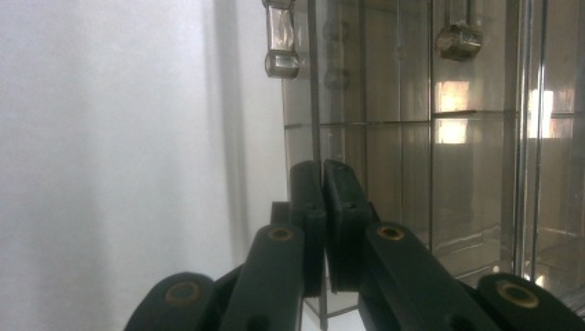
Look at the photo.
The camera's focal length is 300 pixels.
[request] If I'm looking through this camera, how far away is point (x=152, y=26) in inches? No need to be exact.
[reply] 5 in
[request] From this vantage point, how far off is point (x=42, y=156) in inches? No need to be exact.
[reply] 5 in
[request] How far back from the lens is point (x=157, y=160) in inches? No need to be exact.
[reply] 6 in
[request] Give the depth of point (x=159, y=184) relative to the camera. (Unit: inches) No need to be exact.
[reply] 6 in
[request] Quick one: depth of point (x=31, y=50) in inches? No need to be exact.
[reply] 5 in
